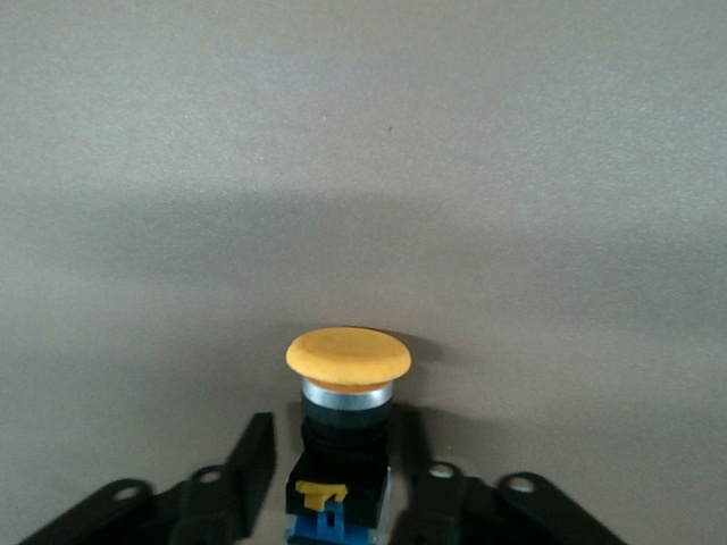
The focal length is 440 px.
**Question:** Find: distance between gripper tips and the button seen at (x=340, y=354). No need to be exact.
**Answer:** 2 in

